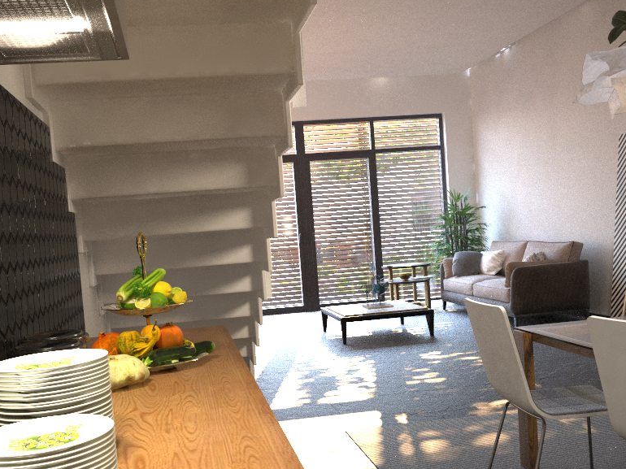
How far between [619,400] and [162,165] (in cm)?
192

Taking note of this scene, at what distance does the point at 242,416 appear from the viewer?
1.54 m

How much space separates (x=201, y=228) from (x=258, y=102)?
777 millimetres

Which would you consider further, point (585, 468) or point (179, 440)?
point (585, 468)

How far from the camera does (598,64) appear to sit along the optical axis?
2.95m

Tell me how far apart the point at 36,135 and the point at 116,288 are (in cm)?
162

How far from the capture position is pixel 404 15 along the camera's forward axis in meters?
7.74

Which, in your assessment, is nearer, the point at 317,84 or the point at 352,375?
the point at 352,375

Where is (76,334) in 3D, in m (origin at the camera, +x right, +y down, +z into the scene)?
(-0.58, 0.25, 1.73)

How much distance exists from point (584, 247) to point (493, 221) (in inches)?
95.0

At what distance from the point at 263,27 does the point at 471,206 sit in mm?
8352

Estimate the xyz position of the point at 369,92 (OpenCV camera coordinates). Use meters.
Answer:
(0.85, -2.16, 11.17)

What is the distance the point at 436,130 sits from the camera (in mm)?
11554

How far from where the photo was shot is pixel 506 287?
27.1 ft

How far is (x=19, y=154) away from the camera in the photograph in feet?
6.54

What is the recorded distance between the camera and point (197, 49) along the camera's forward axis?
2.41 metres

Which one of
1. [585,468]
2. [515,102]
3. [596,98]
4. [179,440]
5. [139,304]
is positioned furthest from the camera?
[515,102]

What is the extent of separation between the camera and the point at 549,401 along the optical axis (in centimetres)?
315

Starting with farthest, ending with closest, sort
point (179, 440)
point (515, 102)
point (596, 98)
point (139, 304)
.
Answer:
point (515, 102)
point (596, 98)
point (139, 304)
point (179, 440)

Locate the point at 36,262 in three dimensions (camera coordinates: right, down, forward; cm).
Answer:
(-82, 8, 210)

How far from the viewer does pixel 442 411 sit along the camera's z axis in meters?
4.78

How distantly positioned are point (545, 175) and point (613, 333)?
24.1ft

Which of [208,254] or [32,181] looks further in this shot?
[208,254]
